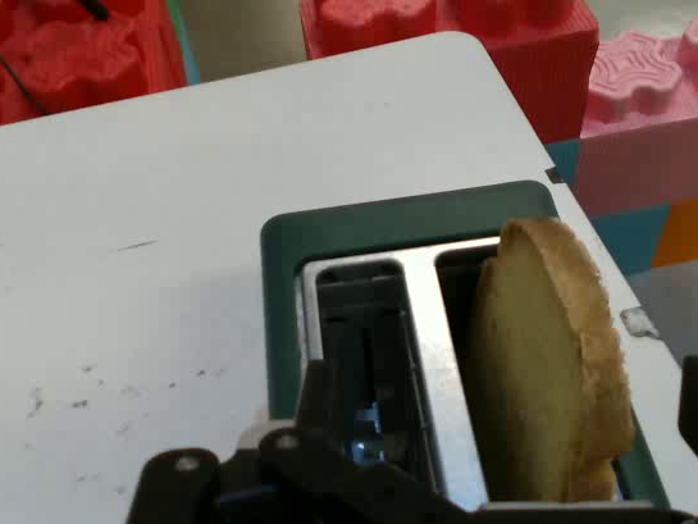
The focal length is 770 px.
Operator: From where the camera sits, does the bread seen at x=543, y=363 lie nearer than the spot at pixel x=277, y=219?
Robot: Yes
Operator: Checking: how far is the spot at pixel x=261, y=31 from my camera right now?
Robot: Around 182.1 cm.
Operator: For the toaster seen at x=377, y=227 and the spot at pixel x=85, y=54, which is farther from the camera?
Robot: My answer is the spot at pixel x=85, y=54.
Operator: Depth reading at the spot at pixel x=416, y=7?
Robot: I'd say 87.7 cm.
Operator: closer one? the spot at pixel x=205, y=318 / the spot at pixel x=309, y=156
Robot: Looks like the spot at pixel x=205, y=318.
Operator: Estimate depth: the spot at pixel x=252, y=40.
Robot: I'd say 179.8 cm.
